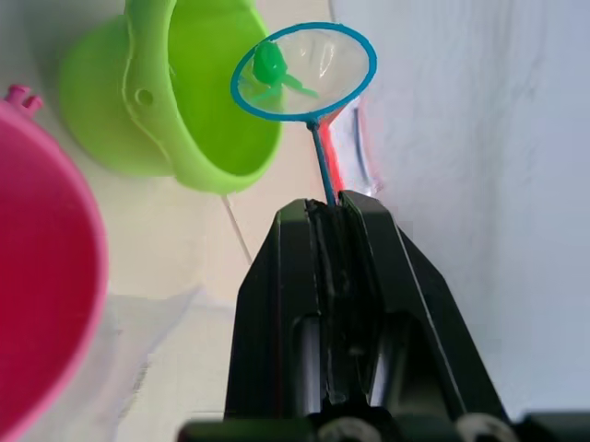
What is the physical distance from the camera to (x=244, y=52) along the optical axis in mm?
216

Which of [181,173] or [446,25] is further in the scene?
[446,25]

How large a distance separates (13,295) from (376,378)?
154mm

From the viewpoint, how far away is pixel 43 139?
0.121m

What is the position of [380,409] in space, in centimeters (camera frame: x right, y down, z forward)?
(1.5, 3.5, 6.5)

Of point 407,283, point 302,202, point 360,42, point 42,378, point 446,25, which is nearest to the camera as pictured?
point 407,283

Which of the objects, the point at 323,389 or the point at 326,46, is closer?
the point at 323,389

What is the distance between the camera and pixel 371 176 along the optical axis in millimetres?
727

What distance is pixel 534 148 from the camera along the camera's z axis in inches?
22.90

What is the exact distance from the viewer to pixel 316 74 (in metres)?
0.180

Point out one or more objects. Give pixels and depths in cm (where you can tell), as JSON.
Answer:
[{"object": "net", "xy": [304, 73]}, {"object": "green fish", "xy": [272, 69], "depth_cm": 17.8}]

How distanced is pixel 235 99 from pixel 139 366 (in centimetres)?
18.9

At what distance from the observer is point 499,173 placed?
2.062ft

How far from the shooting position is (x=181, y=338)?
279mm

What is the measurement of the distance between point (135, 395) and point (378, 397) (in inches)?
8.92

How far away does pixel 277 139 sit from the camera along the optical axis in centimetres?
21.7

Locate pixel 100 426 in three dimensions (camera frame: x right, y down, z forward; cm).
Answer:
(-11.7, 12.6, 21.5)

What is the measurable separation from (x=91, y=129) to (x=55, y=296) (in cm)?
8.8
